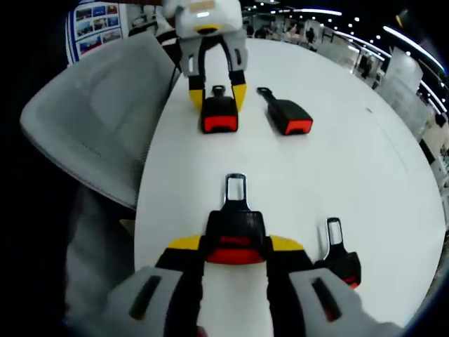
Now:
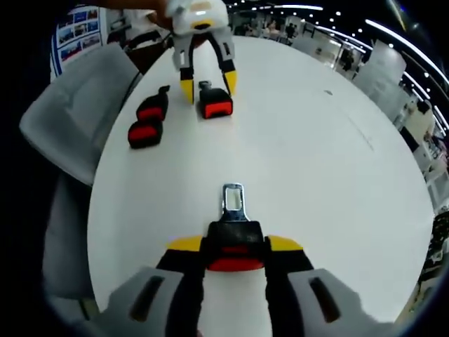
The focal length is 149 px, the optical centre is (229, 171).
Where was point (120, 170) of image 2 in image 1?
[181, 193]
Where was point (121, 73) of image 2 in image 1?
[158, 66]
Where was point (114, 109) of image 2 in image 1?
[152, 106]
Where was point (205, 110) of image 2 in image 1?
moved
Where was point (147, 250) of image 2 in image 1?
[240, 297]
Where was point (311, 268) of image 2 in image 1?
on the gripper
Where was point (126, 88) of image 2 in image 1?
[164, 83]
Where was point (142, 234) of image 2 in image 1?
[231, 280]
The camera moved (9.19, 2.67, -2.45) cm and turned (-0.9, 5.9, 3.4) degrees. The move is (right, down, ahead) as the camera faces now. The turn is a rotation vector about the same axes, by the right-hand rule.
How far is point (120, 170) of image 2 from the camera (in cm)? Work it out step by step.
In image 1: (181, 193)
Lens distortion: too large to triangulate
Estimated depth ≈ 17.2 cm
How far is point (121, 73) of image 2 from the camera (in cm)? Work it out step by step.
In image 1: (158, 66)
Lens distortion: too large to triangulate
Estimated depth ≈ 27.9 cm
